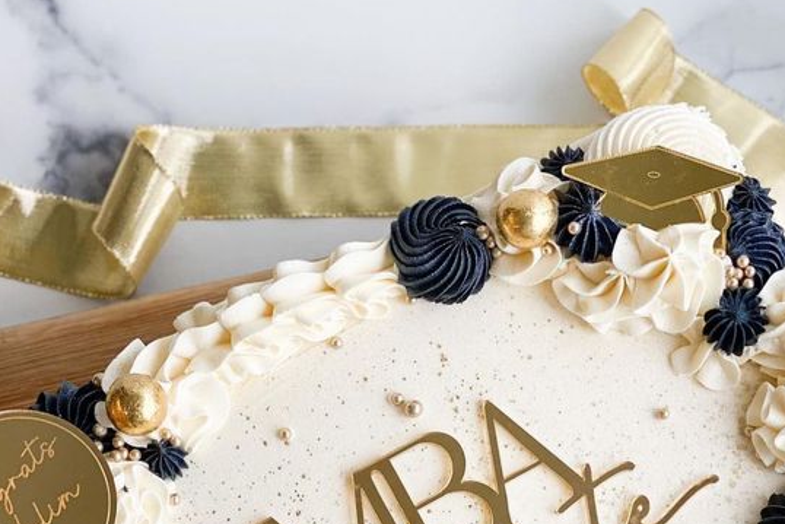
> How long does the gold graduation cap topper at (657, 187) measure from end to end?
2.4 inches
